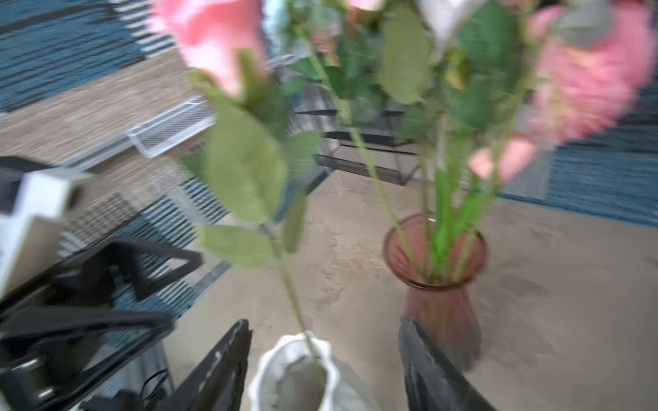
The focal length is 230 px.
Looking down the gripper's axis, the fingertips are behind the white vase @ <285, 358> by 6 cm.
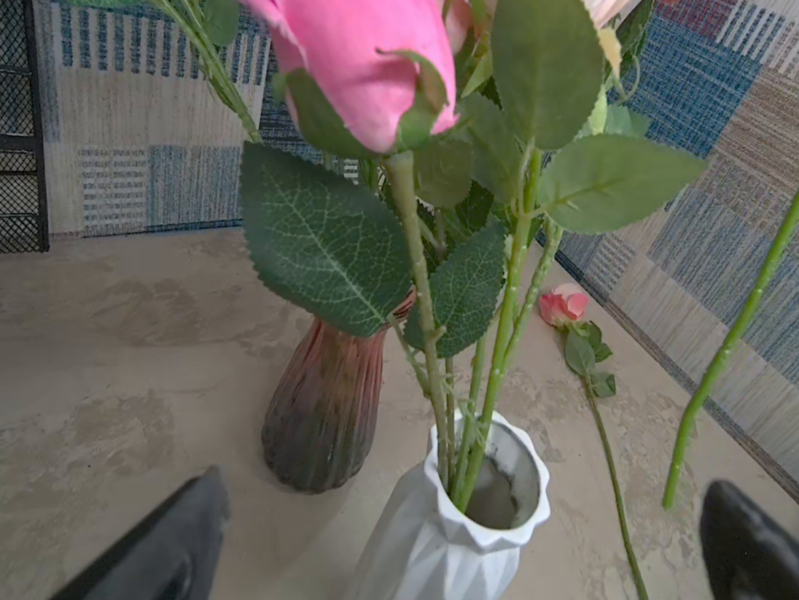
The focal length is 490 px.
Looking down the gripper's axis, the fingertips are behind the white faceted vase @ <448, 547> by 9 cm.
